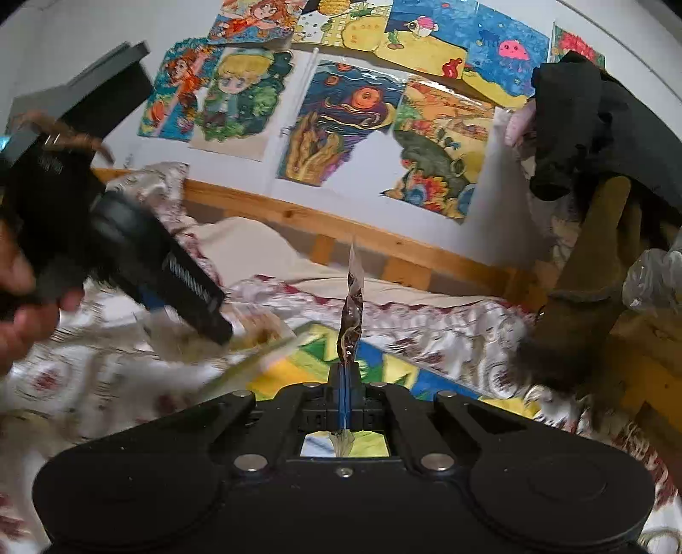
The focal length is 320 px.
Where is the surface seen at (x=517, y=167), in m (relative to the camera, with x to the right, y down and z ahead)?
(0.476, -0.349, 0.738)

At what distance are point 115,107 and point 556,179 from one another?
555 mm

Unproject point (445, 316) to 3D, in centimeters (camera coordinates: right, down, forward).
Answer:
(21.0, 4.7, 64.6)

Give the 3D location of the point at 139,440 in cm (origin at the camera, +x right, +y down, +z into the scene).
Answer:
(-4.4, 3.2, 5.3)

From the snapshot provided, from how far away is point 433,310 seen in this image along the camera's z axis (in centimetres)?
66.2

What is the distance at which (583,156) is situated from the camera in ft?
1.243

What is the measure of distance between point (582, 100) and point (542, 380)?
0.491 metres

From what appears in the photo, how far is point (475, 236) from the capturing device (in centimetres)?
79.9

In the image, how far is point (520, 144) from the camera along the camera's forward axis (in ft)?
1.872

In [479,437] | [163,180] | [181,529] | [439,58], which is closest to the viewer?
[181,529]

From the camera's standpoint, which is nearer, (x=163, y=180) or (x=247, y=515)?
(x=247, y=515)

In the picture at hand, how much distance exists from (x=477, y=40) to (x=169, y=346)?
103.2 centimetres

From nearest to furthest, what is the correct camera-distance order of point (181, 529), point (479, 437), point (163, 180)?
point (181, 529)
point (479, 437)
point (163, 180)

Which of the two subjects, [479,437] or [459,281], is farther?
[459,281]

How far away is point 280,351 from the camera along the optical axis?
420mm

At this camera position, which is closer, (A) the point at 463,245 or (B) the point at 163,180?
(B) the point at 163,180

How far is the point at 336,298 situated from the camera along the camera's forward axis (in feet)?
2.222

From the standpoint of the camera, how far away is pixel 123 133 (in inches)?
31.86

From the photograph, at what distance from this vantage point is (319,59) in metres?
0.718

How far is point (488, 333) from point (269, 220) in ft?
1.887

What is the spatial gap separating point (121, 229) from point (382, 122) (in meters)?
0.803

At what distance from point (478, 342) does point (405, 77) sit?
0.703 m

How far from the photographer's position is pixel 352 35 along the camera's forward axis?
0.680 meters
